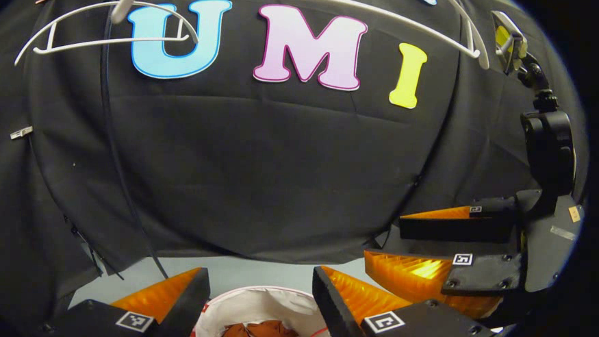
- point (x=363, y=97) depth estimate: 0.673 m
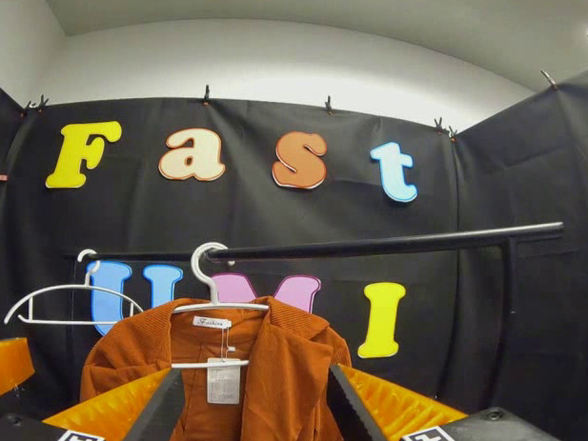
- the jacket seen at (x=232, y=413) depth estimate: 0.363 m
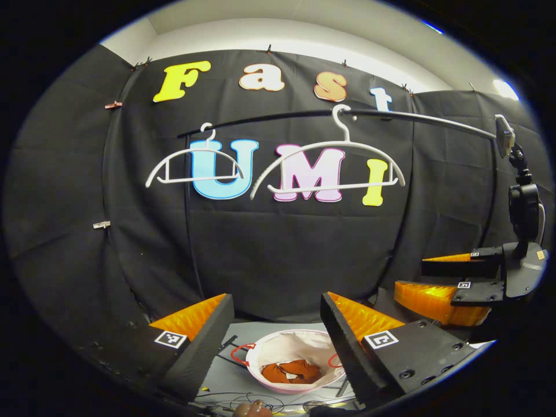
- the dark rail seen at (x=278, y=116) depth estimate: 0.373 m
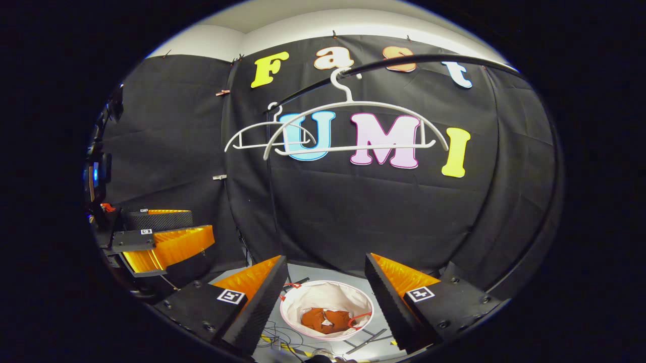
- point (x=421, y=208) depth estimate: 0.771 m
